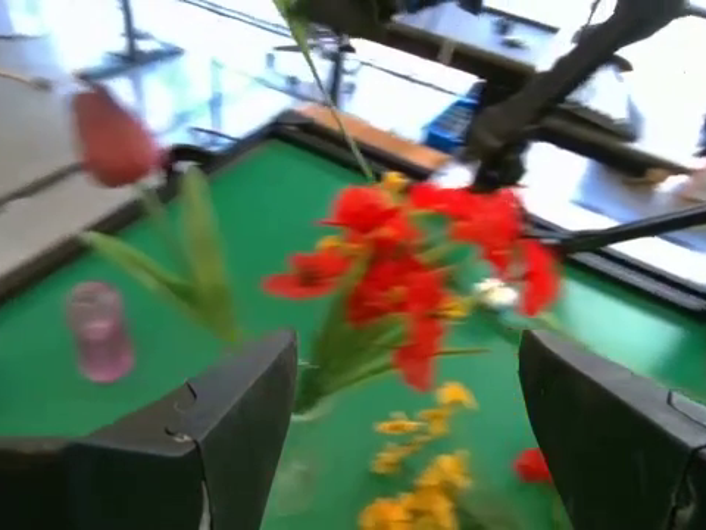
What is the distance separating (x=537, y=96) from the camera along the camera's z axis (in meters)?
0.655

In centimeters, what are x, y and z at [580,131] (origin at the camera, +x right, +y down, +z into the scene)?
(43.0, -25.2, 89.8)

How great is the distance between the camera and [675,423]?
0.210 ft

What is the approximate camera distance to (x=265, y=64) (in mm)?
3126

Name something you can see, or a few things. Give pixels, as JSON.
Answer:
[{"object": "small pink glass", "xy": [99, 327]}]

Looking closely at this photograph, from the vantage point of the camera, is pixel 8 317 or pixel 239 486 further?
pixel 8 317

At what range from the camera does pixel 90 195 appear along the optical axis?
191.9 cm

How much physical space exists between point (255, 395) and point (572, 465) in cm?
5.5

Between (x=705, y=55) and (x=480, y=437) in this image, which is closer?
(x=480, y=437)

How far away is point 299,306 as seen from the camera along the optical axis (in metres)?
0.547

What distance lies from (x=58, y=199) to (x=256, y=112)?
1.160 metres

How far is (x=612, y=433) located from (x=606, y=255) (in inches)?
28.28

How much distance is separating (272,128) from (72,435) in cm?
56.9

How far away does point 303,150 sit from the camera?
80.1cm

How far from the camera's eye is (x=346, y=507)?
39.2 centimetres

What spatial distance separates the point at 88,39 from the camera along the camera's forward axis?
2.907m

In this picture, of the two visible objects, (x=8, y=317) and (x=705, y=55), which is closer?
(x=8, y=317)

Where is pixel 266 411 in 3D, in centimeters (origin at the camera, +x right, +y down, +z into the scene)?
(-1.5, 2.6, 8.6)
